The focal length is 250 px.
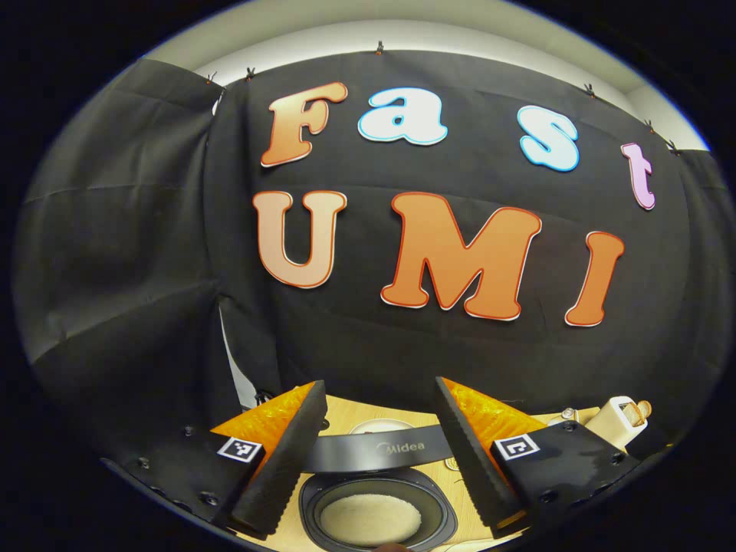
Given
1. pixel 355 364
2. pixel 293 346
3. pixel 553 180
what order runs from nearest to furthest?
pixel 553 180 < pixel 355 364 < pixel 293 346

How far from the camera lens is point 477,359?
598 mm

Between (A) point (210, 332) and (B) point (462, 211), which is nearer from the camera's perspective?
(B) point (462, 211)

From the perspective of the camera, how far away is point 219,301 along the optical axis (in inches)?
33.13

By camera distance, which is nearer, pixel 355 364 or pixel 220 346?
pixel 355 364

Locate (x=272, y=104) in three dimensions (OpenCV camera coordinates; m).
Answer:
(-0.332, -0.671, 0.597)

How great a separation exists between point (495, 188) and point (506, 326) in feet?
1.305

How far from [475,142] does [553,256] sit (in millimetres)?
381

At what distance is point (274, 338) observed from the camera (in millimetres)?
885

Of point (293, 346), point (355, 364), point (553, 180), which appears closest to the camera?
point (553, 180)

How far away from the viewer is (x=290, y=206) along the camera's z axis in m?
0.652

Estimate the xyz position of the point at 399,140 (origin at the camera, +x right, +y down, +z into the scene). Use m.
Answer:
(0.079, -0.391, 0.532)

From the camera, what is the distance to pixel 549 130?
412 mm

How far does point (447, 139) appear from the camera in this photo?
50.1cm

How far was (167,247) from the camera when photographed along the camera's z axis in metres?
0.584

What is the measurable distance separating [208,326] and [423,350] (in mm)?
787

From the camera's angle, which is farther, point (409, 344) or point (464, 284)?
point (409, 344)

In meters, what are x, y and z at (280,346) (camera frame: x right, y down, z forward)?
(-0.333, 0.306, 0.857)

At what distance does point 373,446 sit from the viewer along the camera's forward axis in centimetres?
14.5

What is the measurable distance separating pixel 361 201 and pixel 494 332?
0.517 metres

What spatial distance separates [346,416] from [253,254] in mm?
673

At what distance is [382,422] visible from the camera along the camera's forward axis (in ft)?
1.931

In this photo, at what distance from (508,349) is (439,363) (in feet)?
0.662
